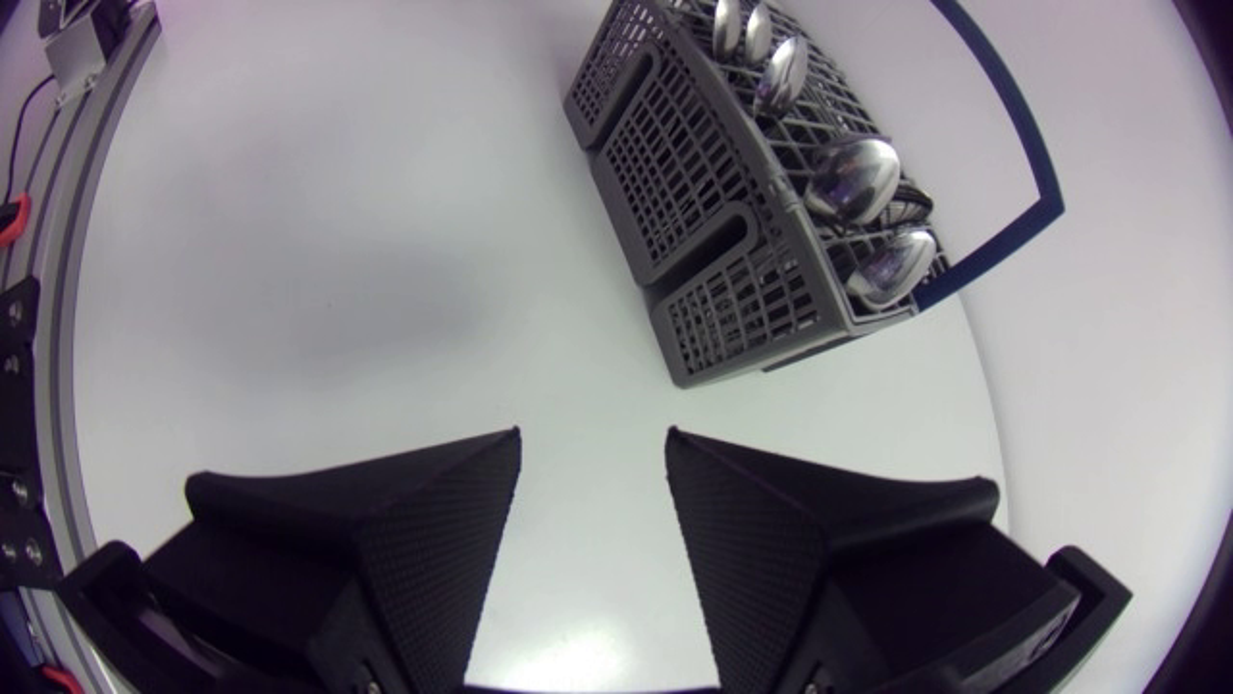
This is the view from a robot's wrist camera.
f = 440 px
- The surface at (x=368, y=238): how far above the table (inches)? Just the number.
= 0.0
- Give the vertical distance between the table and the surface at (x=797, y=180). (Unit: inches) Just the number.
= 4.7
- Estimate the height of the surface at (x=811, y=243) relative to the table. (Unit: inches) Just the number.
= 4.7
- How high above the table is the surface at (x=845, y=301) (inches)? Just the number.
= 4.7
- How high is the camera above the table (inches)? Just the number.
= 8.1
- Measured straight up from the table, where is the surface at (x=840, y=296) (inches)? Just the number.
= 4.7
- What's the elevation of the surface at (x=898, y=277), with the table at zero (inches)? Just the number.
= 5.4
